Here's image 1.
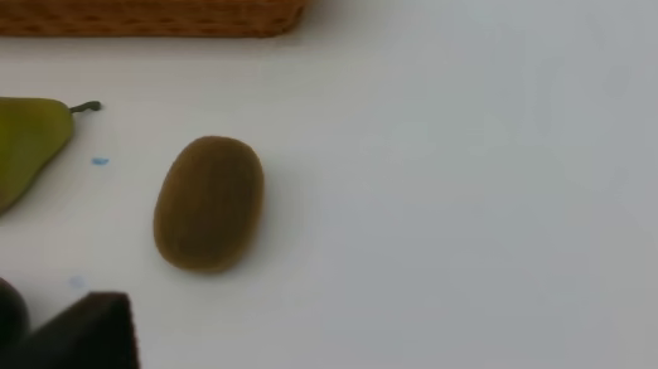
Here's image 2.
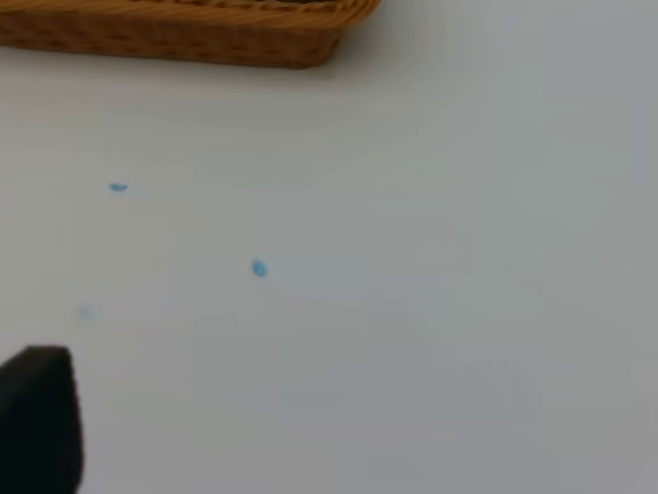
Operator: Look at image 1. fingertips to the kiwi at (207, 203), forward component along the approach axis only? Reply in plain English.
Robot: 269 mm from the fingertips.
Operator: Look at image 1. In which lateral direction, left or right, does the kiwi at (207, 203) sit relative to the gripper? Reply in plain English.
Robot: Left!
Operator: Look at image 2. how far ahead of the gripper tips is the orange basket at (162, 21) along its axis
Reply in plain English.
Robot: About 414 mm.
